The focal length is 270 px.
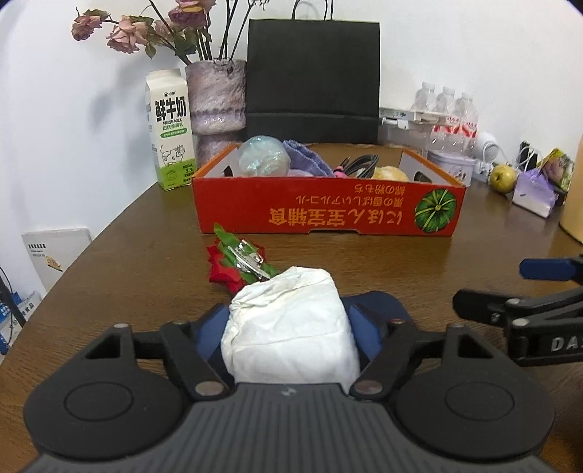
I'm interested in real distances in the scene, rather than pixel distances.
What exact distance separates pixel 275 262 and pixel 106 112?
63.7 centimetres

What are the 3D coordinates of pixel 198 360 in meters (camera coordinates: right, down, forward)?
(-0.027, 0.035, 0.072)

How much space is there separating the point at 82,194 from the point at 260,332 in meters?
0.810

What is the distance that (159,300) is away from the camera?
0.217 metres

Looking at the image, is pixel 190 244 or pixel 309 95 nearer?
pixel 190 244

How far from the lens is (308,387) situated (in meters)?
0.060

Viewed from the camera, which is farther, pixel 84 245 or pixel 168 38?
pixel 84 245

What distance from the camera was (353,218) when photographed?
0.984ft

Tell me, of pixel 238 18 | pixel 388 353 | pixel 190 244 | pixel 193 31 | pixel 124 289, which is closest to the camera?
pixel 388 353

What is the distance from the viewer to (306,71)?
42.8 centimetres

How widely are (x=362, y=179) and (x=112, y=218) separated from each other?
2.368ft

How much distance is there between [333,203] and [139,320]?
225 millimetres

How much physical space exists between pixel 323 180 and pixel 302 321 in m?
0.181

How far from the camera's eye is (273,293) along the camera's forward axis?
0.156 metres

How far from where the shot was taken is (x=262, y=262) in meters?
0.223

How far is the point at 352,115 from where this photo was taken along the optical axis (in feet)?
1.522

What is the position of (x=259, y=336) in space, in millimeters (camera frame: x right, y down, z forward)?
(-14, 45, 124)

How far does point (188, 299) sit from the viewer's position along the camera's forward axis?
0.220 metres

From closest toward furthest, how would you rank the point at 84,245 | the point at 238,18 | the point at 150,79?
the point at 150,79 → the point at 238,18 → the point at 84,245

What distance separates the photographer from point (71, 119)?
1.690 ft

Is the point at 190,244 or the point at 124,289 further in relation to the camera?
the point at 190,244

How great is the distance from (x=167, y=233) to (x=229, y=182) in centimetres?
11.5

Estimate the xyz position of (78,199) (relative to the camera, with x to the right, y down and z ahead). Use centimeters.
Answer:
(-64.6, -13.1, 63.7)
